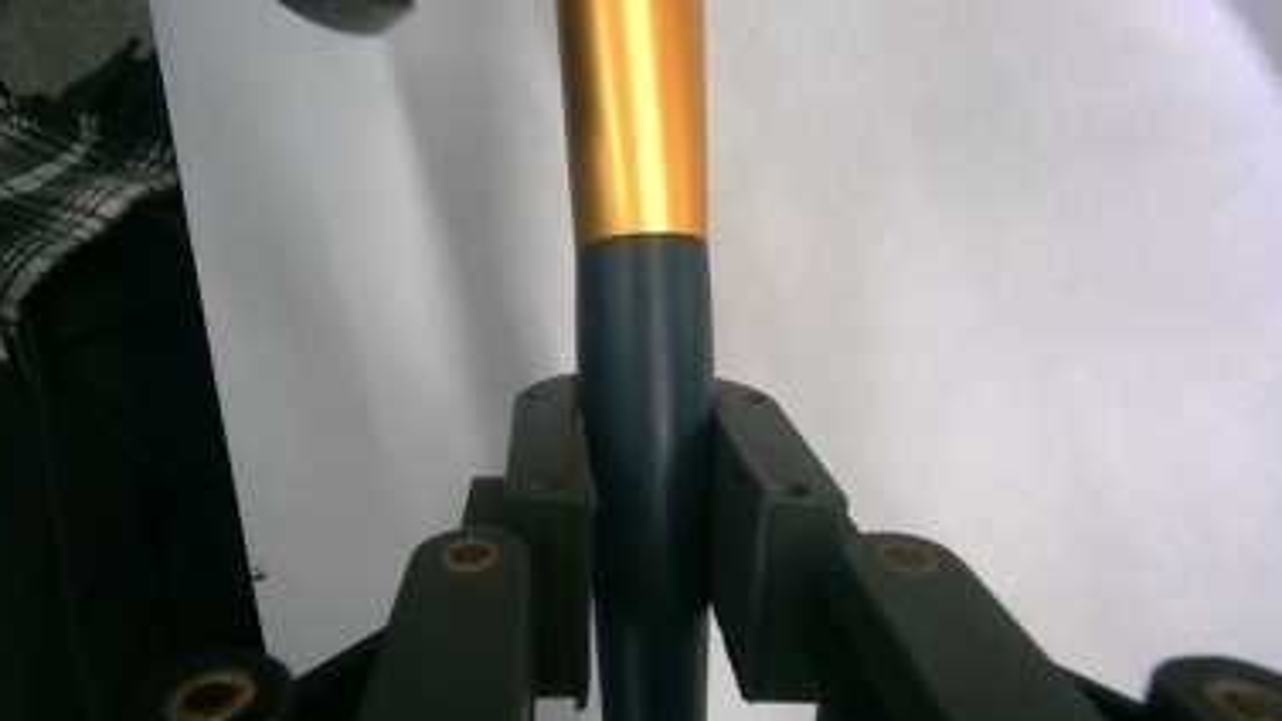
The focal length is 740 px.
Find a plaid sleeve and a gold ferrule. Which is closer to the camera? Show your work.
Plaid sleeve: at (22, 181), depth ≈ 24.7 cm
Gold ferrule: at (634, 76), depth ≈ 8.2 cm
Depths: 8.2 < 24.7
Answer: gold ferrule
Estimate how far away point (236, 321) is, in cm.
17.4
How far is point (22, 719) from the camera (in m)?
0.171
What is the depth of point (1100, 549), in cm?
15.6
